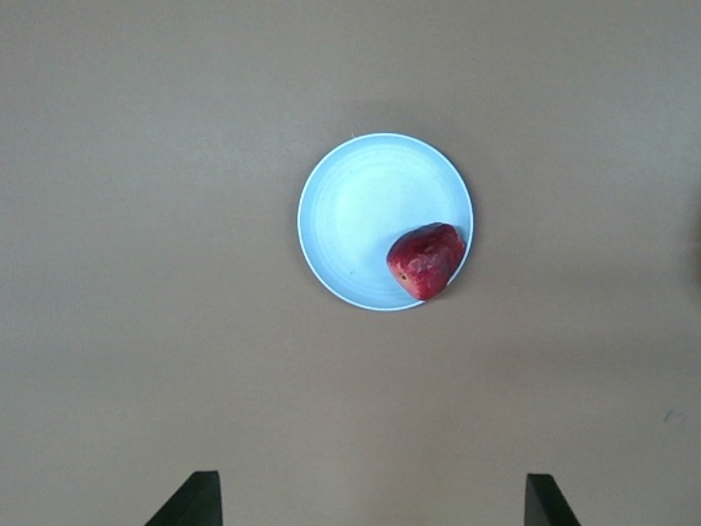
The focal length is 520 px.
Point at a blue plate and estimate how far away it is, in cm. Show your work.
Position in the image: (363, 209)
Edges: (385, 133), (385, 310)
Apparent size = 310 - 133 = 177 px
Real size ≈ 19.8 cm
Depth = focal length * real size / apparent size = 520 * 19.8 / 177 = 58.2 cm
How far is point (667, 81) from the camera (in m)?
0.555
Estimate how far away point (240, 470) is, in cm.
67.5
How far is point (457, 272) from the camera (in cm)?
58.8
